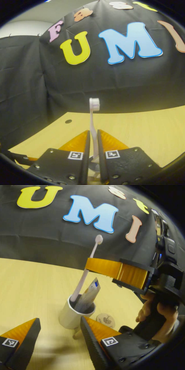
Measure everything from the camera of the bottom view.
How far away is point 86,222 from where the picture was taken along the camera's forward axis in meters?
0.528

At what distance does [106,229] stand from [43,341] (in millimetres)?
813

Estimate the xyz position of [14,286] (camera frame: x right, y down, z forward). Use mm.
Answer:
(-323, 45, 274)

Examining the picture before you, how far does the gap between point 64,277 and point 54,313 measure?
277mm

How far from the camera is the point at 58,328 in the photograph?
235 mm

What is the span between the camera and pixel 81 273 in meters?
0.657

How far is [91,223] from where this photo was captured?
0.549 meters

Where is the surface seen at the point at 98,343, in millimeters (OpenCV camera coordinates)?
(15, 79, 73)

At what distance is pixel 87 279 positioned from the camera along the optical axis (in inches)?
24.56

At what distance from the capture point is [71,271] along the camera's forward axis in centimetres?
62.8

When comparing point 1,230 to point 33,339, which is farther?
point 1,230

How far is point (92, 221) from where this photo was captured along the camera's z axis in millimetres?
541

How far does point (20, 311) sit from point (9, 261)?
1.537ft

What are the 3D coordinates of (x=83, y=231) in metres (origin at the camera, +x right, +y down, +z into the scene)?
(-0.035, -0.360, 0.563)

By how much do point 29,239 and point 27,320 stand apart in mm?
567

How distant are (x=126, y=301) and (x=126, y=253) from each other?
1.469ft

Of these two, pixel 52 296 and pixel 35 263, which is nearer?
pixel 52 296

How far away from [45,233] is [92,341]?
0.647 metres

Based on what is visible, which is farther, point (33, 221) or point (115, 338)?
point (33, 221)

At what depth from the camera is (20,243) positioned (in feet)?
1.422

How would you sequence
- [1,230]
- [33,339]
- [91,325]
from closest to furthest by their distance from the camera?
[33,339], [91,325], [1,230]

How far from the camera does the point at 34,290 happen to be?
0.321 meters

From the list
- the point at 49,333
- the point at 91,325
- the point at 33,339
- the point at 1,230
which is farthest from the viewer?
the point at 1,230
